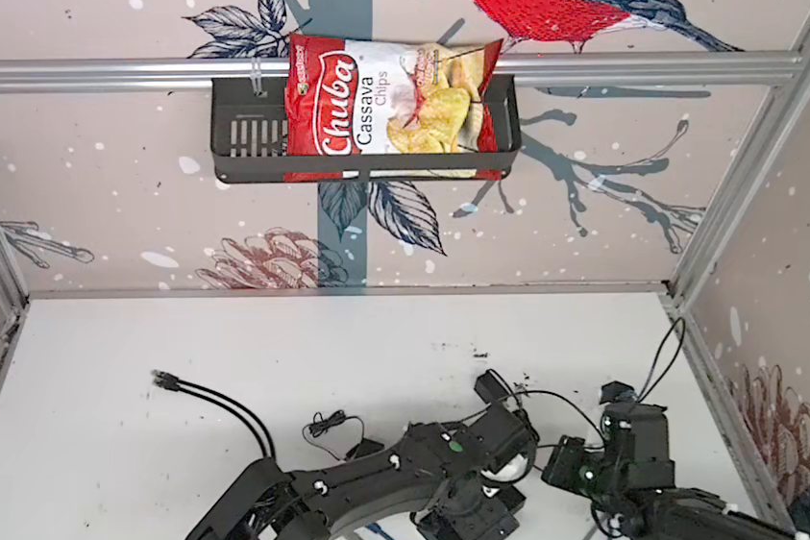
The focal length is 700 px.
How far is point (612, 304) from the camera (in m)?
1.25
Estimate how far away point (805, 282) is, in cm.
95.7
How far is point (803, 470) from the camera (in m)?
0.98
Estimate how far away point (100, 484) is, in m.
1.00
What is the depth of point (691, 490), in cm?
70.3
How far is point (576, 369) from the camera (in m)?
1.13
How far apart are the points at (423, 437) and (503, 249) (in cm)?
63.2
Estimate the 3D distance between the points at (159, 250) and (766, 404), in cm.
101.0
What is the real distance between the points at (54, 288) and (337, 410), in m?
0.60
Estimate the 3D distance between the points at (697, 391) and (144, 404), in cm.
88.0
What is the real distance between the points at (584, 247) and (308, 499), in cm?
86.8
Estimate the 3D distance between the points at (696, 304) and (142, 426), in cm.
100.5
